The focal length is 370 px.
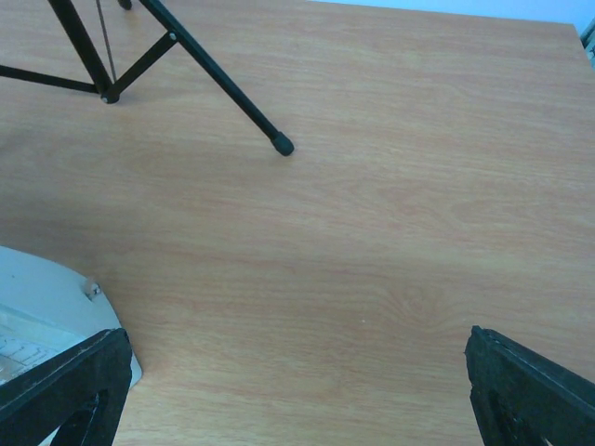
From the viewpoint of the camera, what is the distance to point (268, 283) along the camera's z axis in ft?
1.09

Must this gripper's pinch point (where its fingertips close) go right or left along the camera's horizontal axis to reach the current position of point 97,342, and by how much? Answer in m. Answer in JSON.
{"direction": "left", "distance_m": 0.046}

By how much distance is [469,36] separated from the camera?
530 millimetres

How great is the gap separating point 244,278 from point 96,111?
0.29 meters

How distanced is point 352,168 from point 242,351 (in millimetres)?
220

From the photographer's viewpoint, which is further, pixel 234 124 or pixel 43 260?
pixel 234 124

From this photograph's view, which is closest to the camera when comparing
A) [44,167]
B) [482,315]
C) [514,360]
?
[514,360]

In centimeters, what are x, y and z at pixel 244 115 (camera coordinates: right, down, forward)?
(-6.0, -12.6, 43.9)

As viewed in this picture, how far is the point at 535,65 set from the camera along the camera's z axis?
0.50 m

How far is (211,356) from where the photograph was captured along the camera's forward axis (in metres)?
0.30

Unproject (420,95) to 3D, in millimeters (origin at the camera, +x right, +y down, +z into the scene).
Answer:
(160, -159, 463)

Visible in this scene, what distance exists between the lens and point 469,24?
54.5 cm

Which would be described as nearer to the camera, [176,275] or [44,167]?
[176,275]

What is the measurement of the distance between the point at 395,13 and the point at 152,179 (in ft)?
1.46

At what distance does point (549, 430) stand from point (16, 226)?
0.44 metres

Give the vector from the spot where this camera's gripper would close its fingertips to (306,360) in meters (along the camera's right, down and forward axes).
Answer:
(0.009, 0.081, 0.202)

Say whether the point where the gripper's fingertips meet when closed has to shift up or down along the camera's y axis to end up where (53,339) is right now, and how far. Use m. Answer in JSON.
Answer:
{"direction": "down", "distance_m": 0.038}

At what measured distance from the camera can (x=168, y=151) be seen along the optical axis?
1.343 feet

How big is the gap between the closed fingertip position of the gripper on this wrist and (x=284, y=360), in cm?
21.8

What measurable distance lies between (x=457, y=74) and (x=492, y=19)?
15.5 centimetres

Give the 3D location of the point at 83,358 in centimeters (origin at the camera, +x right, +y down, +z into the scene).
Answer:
(-4.4, 2.9, 7.6)

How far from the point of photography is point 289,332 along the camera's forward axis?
309 mm

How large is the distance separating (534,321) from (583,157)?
0.736 ft

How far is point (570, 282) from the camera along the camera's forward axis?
33.6 centimetres

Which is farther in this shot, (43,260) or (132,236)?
(132,236)

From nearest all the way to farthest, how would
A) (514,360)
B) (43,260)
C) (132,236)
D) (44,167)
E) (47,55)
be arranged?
(514,360)
(43,260)
(132,236)
(44,167)
(47,55)

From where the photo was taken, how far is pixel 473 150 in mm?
417
